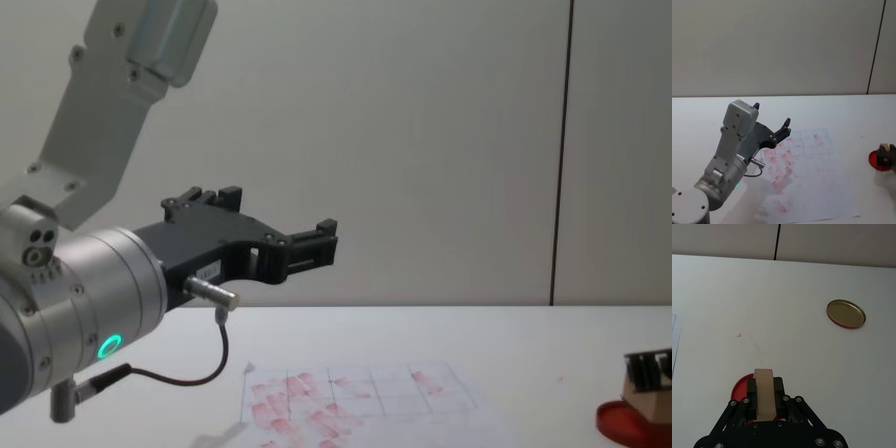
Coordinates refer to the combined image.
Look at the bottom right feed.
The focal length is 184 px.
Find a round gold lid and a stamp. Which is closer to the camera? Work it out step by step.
Round gold lid: at (845, 313), depth ≈ 32.9 cm
Stamp: at (764, 397), depth ≈ 16.0 cm
Compare the depths: 16.0 < 32.9
Answer: stamp
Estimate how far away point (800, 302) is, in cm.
34.1
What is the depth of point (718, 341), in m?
0.278
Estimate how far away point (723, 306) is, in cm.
32.0
